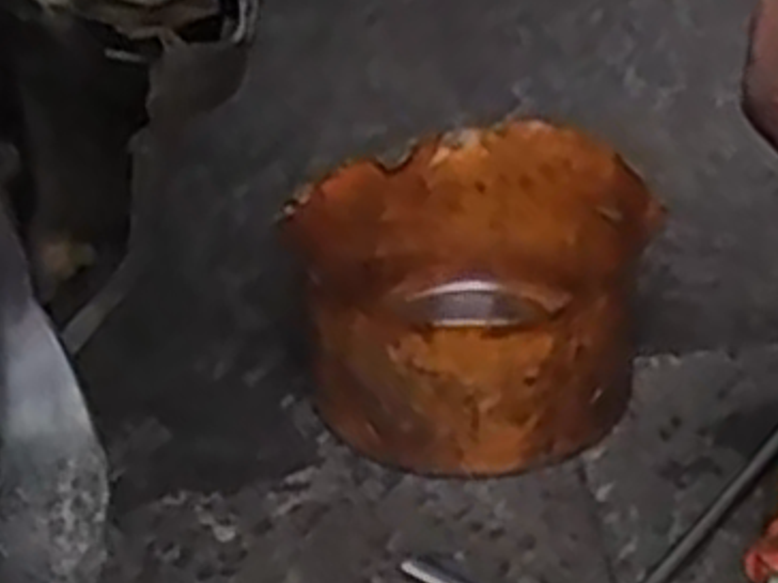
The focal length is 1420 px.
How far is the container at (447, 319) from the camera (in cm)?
77.5
